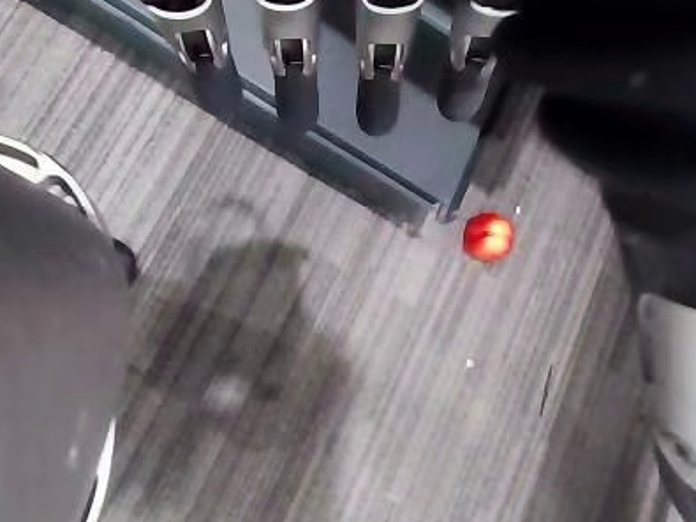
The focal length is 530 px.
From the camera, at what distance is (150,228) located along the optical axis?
0.591m

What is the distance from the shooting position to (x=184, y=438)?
59.3cm

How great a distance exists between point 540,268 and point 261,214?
15.18 inches

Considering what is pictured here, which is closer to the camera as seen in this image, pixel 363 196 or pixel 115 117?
pixel 115 117

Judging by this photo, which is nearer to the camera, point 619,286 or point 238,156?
point 238,156

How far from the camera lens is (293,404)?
626 millimetres

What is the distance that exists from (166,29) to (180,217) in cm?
49.7

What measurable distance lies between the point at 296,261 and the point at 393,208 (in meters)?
0.142

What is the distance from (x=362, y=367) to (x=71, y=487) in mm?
513

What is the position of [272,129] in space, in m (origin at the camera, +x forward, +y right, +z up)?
(0.638, -0.090, 0.158)

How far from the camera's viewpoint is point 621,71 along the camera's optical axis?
2.52 inches

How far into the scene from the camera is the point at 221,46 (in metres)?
0.139

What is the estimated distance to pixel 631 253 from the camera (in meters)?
0.095

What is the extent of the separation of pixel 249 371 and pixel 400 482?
231 mm

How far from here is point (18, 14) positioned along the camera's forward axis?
0.571 m

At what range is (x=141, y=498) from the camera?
58.0 cm

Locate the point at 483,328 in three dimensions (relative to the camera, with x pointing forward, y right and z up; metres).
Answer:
(0.698, 0.179, -0.088)

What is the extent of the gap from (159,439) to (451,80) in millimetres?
549

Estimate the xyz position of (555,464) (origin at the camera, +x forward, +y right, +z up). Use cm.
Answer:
(71.5, 27.8, -27.1)

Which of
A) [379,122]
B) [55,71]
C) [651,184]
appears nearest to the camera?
[651,184]

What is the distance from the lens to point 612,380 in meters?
0.750

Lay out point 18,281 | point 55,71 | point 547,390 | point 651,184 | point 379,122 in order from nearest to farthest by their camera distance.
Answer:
1. point 651,184
2. point 18,281
3. point 379,122
4. point 55,71
5. point 547,390

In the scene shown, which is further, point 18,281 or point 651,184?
point 18,281
